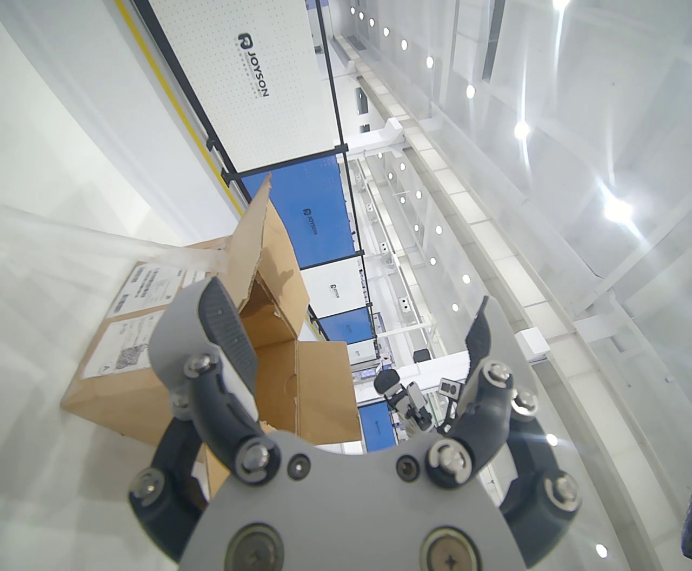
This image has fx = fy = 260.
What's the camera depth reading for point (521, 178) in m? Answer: 4.55 m
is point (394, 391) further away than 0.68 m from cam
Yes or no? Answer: No
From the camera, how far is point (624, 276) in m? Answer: 3.38 m
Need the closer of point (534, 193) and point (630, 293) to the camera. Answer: Point (630, 293)
